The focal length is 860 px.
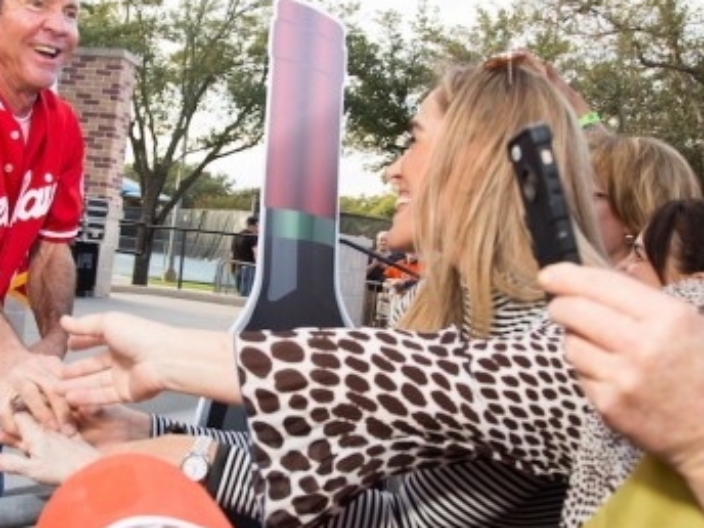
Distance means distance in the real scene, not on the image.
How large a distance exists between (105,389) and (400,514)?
563mm

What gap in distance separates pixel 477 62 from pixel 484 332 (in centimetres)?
69

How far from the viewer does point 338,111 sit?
293cm

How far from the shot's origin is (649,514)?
78cm

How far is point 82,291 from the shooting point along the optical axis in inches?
445

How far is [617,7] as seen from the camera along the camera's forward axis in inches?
737

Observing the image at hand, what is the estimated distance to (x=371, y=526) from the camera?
1527 mm

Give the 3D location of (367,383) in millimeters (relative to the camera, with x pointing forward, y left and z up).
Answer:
(1125, -19, -157)

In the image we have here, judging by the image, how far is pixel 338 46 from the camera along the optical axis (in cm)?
299

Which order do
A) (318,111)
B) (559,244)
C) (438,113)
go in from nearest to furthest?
(559,244), (438,113), (318,111)

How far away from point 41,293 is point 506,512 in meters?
1.74

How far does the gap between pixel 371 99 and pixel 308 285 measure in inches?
946

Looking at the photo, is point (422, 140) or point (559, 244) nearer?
point (559, 244)

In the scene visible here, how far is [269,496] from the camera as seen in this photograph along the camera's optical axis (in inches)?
44.4

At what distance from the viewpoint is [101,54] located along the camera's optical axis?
12378 mm

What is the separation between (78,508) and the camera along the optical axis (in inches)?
25.8

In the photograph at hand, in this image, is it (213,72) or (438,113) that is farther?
(213,72)

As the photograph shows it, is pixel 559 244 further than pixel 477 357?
No

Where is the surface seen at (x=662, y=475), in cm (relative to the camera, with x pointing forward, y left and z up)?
(80, -28, -19)

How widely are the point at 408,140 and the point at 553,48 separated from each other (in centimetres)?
1826

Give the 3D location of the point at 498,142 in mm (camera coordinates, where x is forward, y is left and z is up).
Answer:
(1607, -262, 220)

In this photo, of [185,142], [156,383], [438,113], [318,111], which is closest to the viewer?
[156,383]

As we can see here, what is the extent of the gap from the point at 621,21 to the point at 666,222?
17.4 metres
